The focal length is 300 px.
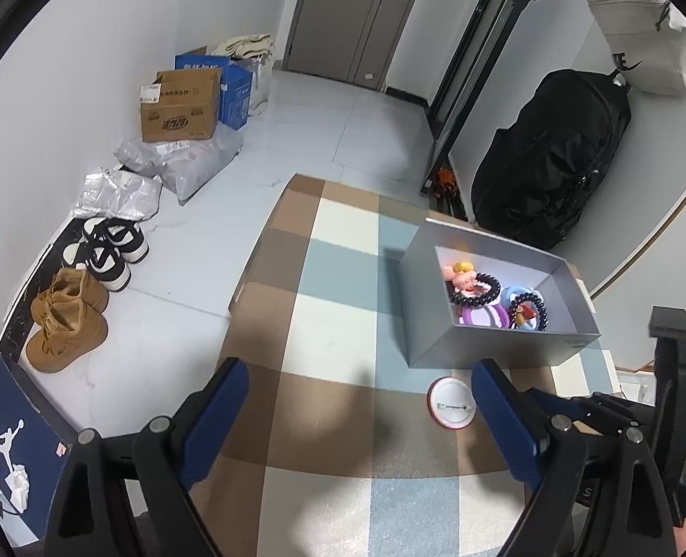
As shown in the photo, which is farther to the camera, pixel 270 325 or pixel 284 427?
pixel 270 325

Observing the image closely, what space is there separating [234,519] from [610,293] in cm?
67.6

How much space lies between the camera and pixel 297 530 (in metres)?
0.120

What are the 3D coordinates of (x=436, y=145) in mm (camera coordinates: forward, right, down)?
(1353, 472, -688)

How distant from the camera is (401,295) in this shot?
9.76 inches

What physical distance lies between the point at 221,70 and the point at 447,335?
45.01 inches

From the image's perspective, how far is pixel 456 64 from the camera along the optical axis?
61.09 inches

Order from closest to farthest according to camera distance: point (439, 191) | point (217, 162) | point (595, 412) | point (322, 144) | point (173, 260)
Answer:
point (595, 412) → point (173, 260) → point (217, 162) → point (439, 191) → point (322, 144)

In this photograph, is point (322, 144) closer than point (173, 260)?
No

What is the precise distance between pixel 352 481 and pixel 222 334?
0.559 m

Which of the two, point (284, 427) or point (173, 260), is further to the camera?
point (173, 260)

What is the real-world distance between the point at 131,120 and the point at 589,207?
1.328m

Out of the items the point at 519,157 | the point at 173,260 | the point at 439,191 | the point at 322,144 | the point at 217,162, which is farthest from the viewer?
the point at 322,144

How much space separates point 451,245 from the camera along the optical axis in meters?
0.242

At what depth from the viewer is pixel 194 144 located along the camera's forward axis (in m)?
0.826

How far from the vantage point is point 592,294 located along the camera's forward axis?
423 mm

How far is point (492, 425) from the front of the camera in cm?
8.0

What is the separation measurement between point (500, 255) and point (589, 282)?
0.372 metres

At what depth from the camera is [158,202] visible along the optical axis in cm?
79.7

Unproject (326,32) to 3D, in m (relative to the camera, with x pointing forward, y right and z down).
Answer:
(1.723, -0.159, -1.928)

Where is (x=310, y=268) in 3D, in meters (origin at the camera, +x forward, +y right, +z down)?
(0.242, -0.026, -0.008)

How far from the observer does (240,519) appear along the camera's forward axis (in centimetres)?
11.7

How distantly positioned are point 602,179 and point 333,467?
627 millimetres
